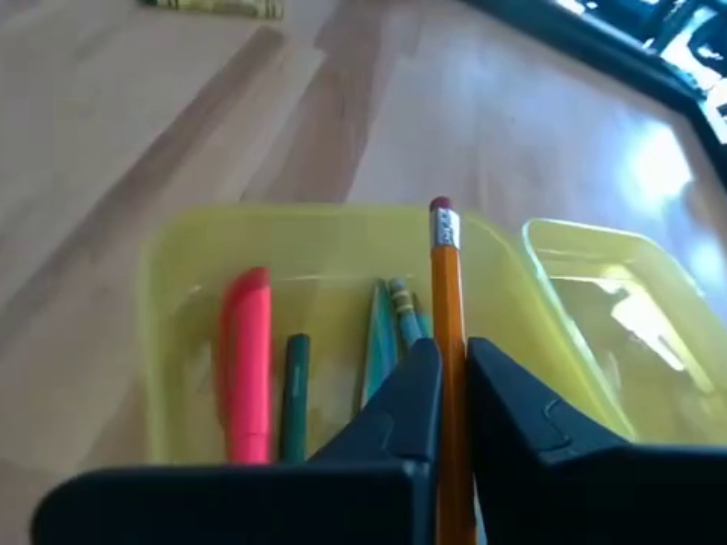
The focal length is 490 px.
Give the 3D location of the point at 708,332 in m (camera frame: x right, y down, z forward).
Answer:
(0.201, 0.035, 0.269)

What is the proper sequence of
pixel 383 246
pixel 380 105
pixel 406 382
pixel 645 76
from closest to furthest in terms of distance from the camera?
pixel 406 382 → pixel 383 246 → pixel 380 105 → pixel 645 76

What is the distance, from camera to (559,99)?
0.42 metres

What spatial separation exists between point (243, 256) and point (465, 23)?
36.3 cm

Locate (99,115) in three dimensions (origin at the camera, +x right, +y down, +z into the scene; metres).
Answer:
(-0.114, -0.068, 0.220)

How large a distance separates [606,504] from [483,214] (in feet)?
0.80

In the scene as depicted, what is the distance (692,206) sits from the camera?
378 millimetres

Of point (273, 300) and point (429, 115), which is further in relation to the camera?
point (429, 115)

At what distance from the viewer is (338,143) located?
266 millimetres

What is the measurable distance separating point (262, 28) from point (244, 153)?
125 mm

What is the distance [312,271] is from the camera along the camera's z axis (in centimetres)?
20.5

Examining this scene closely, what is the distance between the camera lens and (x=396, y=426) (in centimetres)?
6.6

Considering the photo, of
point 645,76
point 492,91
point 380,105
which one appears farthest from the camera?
point 645,76

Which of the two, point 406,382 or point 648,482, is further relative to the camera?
point 406,382

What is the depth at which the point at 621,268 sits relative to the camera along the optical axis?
0.28 meters

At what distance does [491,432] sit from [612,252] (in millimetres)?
248

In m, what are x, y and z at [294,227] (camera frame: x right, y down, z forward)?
(-0.028, -0.019, 0.209)

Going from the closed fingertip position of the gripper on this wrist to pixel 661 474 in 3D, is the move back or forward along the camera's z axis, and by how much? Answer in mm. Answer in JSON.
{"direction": "back", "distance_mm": 75}

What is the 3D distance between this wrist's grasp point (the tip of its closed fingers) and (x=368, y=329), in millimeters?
89

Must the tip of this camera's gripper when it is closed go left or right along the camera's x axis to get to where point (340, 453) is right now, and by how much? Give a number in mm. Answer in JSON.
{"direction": "left", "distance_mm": 22}

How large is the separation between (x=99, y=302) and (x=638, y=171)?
15.30 inches

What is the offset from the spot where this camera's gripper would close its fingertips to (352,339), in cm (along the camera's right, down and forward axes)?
(-2.3, 0.7, 8.2)

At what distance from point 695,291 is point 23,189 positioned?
33.9 centimetres

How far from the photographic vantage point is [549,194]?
0.31 metres

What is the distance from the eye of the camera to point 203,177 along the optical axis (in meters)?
0.22

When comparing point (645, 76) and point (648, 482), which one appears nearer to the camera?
point (648, 482)

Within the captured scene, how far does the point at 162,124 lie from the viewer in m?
0.23
